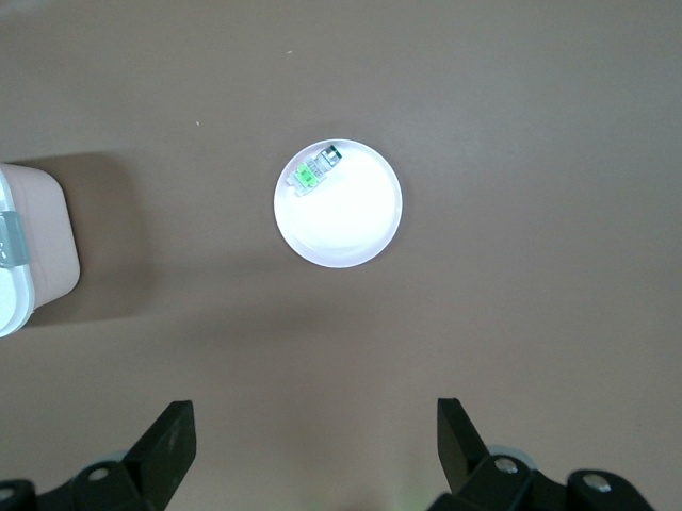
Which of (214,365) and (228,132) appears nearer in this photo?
(228,132)

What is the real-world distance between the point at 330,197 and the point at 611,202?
0.409m

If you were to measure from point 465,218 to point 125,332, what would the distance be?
56.3cm

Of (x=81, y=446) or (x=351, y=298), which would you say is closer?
(x=351, y=298)

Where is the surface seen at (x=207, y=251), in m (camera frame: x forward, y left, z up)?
(0.633, 0.210, 0.008)

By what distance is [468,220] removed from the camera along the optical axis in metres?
0.609

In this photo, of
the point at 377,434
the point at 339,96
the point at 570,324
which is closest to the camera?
the point at 339,96

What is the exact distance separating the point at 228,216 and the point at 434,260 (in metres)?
0.317

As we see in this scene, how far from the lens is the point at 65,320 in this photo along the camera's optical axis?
0.662m

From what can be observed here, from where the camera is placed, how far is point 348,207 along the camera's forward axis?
610 mm

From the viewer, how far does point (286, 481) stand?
691 millimetres

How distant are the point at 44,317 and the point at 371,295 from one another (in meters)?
0.531

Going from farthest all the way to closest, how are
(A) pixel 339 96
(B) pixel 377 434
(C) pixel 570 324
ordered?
(B) pixel 377 434 > (C) pixel 570 324 > (A) pixel 339 96

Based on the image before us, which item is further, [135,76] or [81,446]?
[81,446]

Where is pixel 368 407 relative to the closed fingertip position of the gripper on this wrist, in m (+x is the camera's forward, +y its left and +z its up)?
(0.499, -0.050, -0.182)

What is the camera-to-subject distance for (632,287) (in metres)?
0.614

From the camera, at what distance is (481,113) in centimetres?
58.4

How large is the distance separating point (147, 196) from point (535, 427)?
708 millimetres

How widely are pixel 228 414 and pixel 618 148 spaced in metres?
0.720

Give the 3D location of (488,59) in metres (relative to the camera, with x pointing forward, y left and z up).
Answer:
(0.572, -0.203, 0.277)

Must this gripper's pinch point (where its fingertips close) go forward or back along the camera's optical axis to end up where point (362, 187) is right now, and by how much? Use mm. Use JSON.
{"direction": "forward", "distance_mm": 440}

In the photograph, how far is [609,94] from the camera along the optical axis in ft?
1.878

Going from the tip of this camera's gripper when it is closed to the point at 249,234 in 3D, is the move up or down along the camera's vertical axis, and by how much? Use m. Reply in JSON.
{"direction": "up", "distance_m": 0.094}

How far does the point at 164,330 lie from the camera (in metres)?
0.657

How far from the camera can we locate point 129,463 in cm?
11.4

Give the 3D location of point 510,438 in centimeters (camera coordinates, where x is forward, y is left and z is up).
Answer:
(66.1, -27.0, -29.2)

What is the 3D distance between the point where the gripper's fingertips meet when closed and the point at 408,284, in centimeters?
47.7
